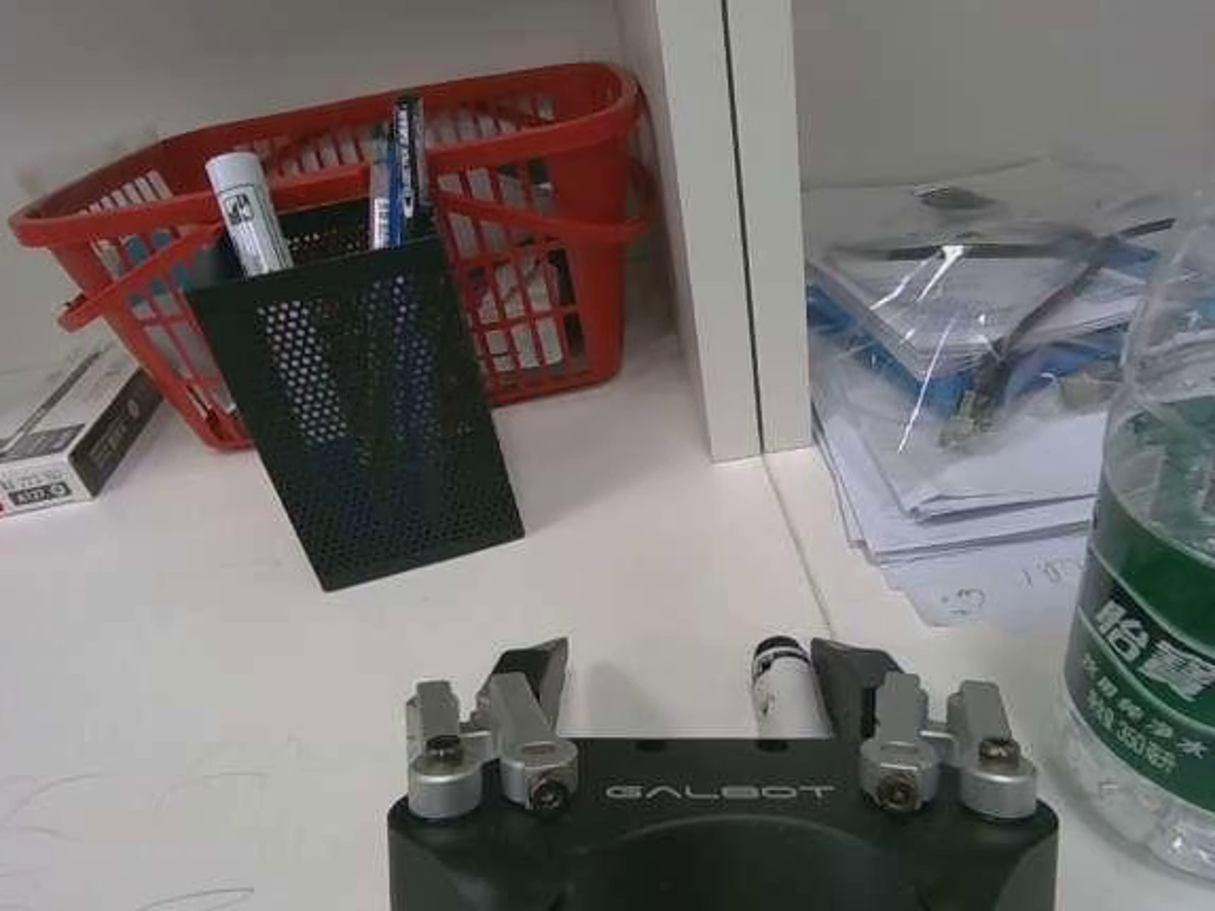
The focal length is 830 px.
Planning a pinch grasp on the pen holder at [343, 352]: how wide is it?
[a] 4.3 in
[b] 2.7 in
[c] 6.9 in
[b]
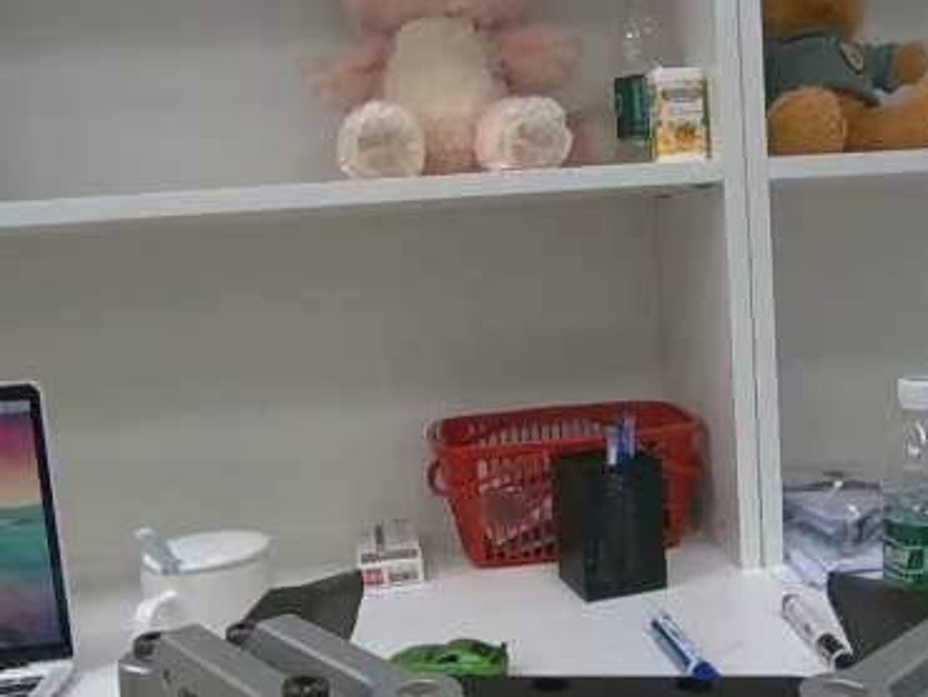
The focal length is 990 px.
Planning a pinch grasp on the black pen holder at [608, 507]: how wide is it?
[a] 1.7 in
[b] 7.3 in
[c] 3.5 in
[c]
